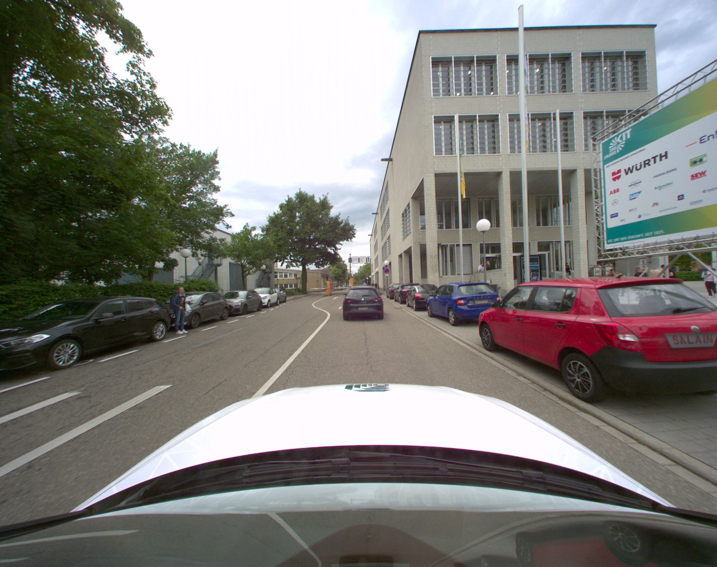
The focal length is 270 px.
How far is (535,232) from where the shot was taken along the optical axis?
24562mm

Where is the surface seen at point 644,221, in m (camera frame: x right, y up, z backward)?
(6.83, 1.44, -6.51)

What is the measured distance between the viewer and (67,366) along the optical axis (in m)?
5.73

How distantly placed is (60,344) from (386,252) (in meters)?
44.4

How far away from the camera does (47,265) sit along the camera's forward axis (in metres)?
10.2

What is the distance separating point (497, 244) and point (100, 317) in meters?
27.6

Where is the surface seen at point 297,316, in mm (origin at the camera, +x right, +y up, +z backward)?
(-3334, -1696, -13581)

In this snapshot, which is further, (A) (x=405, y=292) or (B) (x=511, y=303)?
(A) (x=405, y=292)

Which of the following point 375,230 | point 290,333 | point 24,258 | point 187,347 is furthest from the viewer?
point 375,230

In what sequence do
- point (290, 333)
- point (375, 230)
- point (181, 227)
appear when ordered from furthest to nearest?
1. point (375, 230)
2. point (181, 227)
3. point (290, 333)

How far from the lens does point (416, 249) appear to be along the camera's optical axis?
24.4m

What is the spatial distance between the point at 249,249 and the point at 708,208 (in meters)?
29.1

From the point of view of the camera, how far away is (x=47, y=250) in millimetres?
10270

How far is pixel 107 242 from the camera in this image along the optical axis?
464 inches

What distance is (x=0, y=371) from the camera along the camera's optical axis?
5.59 meters

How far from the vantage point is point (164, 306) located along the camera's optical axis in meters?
9.34

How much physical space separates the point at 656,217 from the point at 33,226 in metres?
16.4

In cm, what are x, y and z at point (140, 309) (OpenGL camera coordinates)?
(-690, -84, -831)

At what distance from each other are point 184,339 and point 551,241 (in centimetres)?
2902

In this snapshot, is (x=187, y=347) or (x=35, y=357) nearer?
(x=35, y=357)

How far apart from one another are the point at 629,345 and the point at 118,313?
10.6 meters

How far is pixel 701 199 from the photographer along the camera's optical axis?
5469 millimetres

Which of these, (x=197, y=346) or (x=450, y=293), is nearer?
(x=197, y=346)
